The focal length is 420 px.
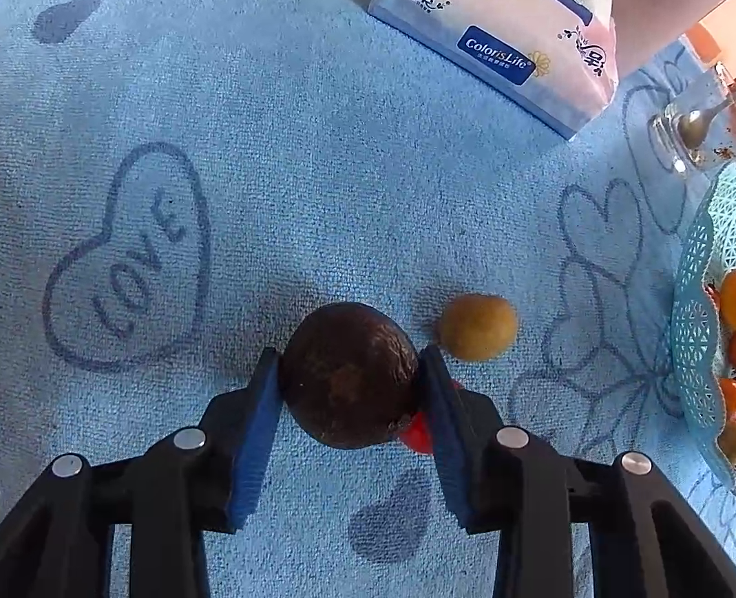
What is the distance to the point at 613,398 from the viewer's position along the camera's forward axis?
7.05 inches

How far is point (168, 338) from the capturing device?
0.406 feet

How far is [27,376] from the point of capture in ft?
0.34

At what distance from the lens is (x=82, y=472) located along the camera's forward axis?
0.211 feet

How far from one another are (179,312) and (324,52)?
12.2 centimetres

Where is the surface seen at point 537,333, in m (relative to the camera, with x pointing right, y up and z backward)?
(0.072, -0.016, -0.170)

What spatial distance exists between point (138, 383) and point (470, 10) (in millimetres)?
197

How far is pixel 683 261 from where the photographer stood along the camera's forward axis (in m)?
0.18

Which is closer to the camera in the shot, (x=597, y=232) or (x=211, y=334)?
(x=211, y=334)

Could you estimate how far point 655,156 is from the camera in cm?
23.1

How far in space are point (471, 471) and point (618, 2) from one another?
0.910ft

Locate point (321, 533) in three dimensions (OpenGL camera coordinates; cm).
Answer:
(-1.5, -8.1, -12.9)

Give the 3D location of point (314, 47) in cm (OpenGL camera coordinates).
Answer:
(-2.3, 10.8, -15.8)

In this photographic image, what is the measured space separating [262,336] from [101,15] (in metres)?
0.16

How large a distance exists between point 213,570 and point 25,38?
0.23 metres

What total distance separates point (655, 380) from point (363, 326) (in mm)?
185

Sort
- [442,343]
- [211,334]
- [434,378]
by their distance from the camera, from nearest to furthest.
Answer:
1. [434,378]
2. [211,334]
3. [442,343]

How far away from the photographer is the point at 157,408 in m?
0.12

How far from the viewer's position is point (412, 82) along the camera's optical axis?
0.17 meters

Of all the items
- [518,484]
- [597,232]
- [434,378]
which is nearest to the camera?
[518,484]

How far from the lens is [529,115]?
0.627 ft

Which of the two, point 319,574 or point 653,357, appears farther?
point 653,357

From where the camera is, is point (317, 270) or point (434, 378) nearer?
point (434, 378)
